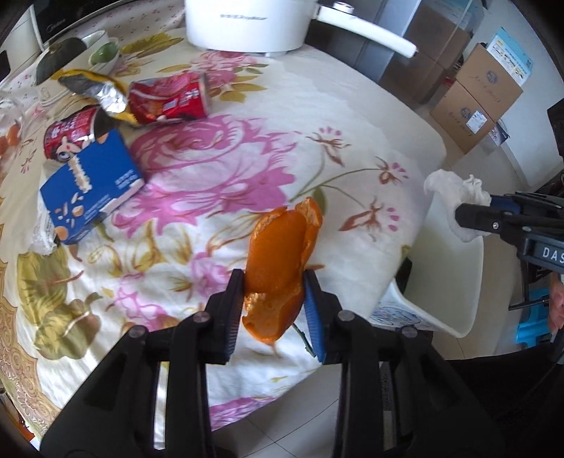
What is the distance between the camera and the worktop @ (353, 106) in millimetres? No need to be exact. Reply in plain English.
243 millimetres from the camera.

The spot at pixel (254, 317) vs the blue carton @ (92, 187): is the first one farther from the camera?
no

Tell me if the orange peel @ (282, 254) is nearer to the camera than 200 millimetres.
yes

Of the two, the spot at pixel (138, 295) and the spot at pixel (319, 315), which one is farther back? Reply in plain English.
The spot at pixel (138, 295), by depth.

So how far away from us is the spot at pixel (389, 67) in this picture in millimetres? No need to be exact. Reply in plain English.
Roughly 334 millimetres from the viewpoint.

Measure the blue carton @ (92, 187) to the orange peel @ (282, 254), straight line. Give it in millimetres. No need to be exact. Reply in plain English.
Around 152 millimetres.

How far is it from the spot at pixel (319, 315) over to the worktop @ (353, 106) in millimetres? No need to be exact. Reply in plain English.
About 266 millimetres apart.

